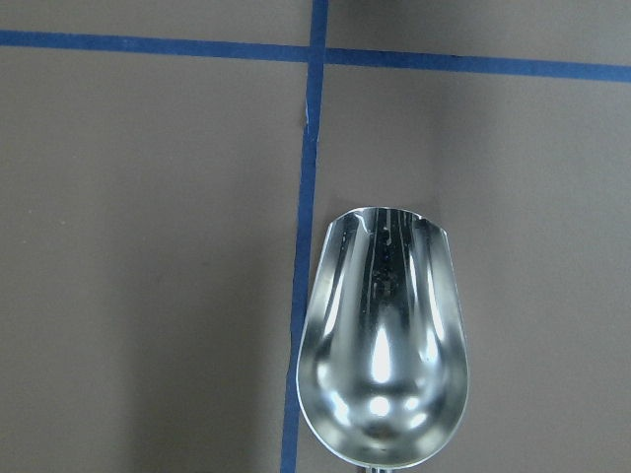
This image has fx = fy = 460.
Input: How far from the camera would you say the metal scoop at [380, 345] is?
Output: Roughly 0.275 meters from the viewpoint.
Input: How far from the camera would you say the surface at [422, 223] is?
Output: Roughly 0.283 meters from the viewpoint.
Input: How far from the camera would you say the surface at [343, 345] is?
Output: Roughly 0.276 meters from the viewpoint.
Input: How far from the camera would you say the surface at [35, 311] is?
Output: Roughly 0.302 meters from the viewpoint.
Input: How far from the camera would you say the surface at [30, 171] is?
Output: Roughly 0.298 meters from the viewpoint.
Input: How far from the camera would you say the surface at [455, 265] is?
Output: Roughly 0.294 meters from the viewpoint.
